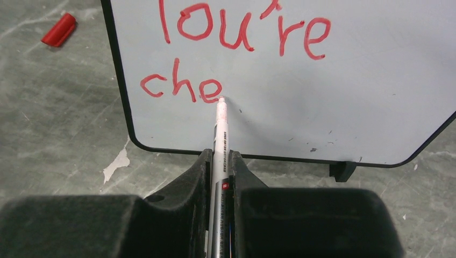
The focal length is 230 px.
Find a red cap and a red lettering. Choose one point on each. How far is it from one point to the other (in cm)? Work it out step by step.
Red cap: at (57, 35), depth ≈ 25.0 cm
Red lettering: at (189, 36), depth ≈ 16.0 cm
Gap in the image plane ≈ 16.4 cm
Depth gap = 25.0 - 16.0 = 9.0 cm
Distance = √(gap in the image plane² + depth gap²) = √(16.4² + 9.0²) = 18.7 cm
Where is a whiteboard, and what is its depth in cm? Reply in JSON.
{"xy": [339, 94], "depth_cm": 19.5}
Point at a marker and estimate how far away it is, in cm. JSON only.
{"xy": [219, 223], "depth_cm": 10.6}
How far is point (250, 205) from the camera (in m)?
0.035
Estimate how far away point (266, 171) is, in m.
0.269
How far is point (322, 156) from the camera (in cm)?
24.7
